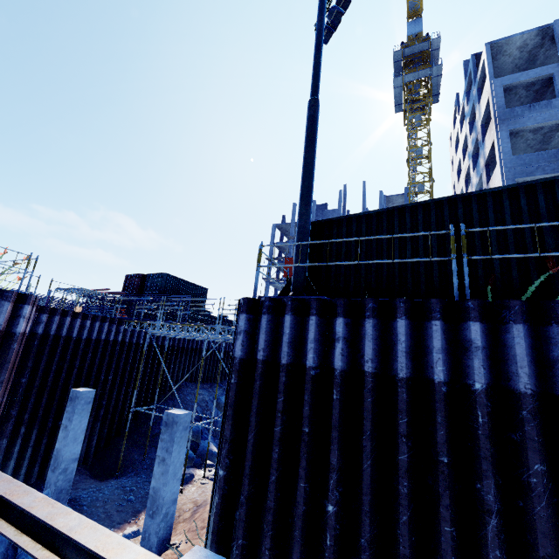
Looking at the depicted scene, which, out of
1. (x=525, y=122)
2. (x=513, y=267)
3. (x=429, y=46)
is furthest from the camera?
(x=429, y=46)

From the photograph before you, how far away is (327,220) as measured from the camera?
7621 millimetres

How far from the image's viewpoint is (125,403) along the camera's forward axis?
1650cm

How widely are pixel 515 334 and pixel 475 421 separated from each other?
1324 mm

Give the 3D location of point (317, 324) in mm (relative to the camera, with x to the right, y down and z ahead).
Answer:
(698, 826, 5133)

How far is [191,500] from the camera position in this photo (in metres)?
11.2

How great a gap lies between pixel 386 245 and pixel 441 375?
328 centimetres

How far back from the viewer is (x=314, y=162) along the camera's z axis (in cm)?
716

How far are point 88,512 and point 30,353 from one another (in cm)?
698

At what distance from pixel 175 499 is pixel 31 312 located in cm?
759

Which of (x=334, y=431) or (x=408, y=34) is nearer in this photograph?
(x=334, y=431)

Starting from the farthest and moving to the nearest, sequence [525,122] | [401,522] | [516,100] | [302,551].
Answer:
[516,100] > [525,122] > [302,551] > [401,522]

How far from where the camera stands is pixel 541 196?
5.23m

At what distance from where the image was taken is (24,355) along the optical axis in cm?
1228

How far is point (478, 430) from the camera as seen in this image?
12.4 ft

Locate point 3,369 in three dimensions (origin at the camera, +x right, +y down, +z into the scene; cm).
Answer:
(-841, 273, 851)

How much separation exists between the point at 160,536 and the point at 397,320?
9.21 metres

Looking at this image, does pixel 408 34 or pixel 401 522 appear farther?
pixel 408 34

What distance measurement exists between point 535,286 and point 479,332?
6.24 feet

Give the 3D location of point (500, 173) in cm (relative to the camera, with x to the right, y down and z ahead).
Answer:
(1533, -737, 1942)

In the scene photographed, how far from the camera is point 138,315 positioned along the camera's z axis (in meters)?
25.7

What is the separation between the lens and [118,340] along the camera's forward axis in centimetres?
1612

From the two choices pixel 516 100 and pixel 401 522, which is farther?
pixel 516 100
